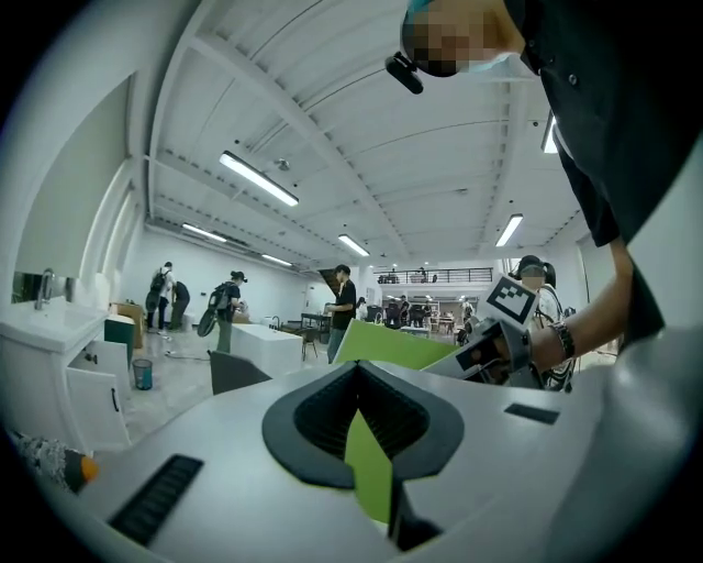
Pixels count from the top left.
At what distance from the camera does point (426, 293) appear?
Answer:
about 14.7 ft
closest to cam between point (466, 167) and point (325, 205)?
Answer:
point (466, 167)
What's the as-the-crow-flies distance from point (466, 167) to point (278, 271)?
Answer:
about 17.2 ft
So how far away from us is point (230, 234) in this picture?
Answer:
about 11.9 ft
